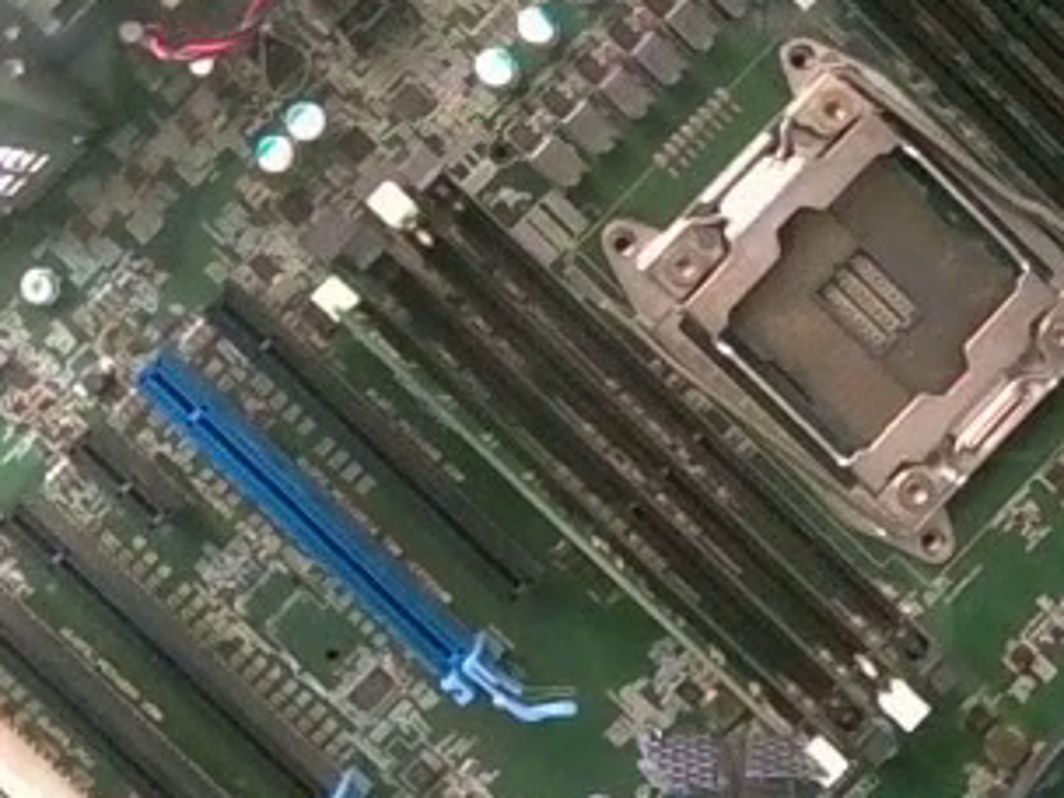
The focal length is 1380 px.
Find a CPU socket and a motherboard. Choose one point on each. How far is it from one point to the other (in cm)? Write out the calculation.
CPU socket: at (859, 288), depth: about 30.5 cm
Motherboard: at (712, 306), depth: about 29.5 cm
Gap in the image plane: about 3.3 cm
Depth gap = 30.5 - 29.5 = 1.0 cm
Distance = sqrt(gap in the image plane^2 + depth gap^2) = sqrt(3.3^2 + 1.0^2) = 3.4 cm
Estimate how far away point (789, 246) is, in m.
0.301
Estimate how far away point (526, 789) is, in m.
0.301
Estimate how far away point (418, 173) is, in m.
0.280
